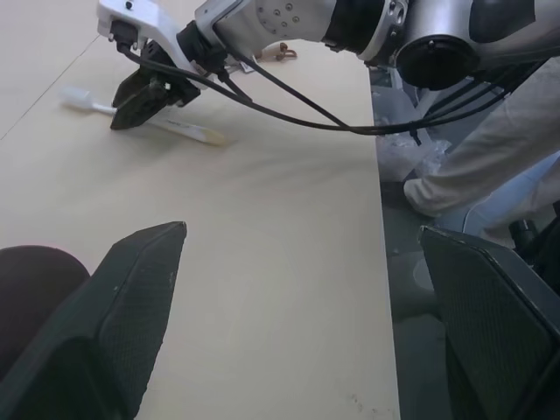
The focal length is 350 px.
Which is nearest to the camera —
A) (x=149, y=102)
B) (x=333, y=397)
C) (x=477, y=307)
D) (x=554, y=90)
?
(x=477, y=307)

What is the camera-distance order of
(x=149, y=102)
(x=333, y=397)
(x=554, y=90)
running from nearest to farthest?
(x=333, y=397)
(x=149, y=102)
(x=554, y=90)

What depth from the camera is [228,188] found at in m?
0.34

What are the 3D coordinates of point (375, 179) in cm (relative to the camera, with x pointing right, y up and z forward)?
(10.4, 3.4, 37.5)

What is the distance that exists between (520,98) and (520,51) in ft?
2.47

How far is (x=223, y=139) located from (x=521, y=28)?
276 mm

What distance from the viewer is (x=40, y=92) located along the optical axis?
38.5 centimetres

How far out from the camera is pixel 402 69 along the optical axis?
0.29 meters

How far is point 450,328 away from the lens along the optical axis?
8.6 cm

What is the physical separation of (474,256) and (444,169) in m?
1.05

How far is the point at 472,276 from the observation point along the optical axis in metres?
0.08

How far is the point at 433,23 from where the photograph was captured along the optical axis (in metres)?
0.26

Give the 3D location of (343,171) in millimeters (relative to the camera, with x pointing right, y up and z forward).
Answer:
(69, 44, 374)

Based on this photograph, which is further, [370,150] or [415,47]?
[370,150]

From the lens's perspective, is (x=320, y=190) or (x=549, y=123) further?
(x=549, y=123)

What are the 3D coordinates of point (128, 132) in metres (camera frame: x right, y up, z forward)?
(-0.162, 0.084, 0.366)

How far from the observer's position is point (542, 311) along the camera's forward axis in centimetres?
6.1

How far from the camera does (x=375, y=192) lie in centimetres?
36.6

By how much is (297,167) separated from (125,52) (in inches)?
7.63

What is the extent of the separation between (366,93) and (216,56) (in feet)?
0.74

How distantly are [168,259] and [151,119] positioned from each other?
0.33 m

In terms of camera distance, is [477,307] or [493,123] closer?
[477,307]

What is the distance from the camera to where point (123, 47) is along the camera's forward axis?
0.30 m
